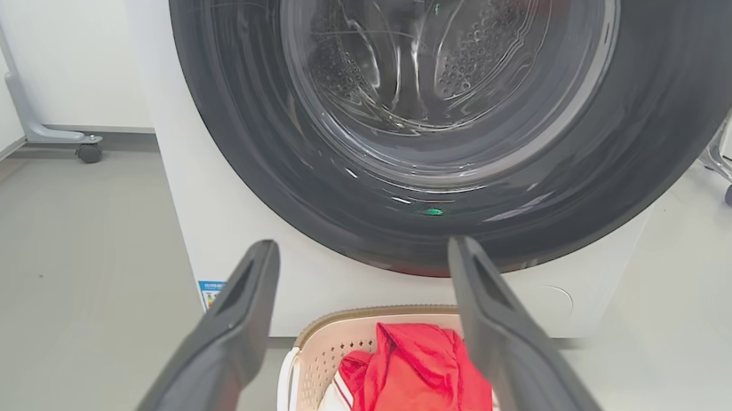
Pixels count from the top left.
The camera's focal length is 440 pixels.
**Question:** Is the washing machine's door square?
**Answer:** No, it's round.

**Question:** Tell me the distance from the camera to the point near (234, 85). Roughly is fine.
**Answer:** 38 cm

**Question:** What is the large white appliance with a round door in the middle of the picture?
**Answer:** A washing machine

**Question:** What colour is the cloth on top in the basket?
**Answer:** The cloth on top in the basket is red.

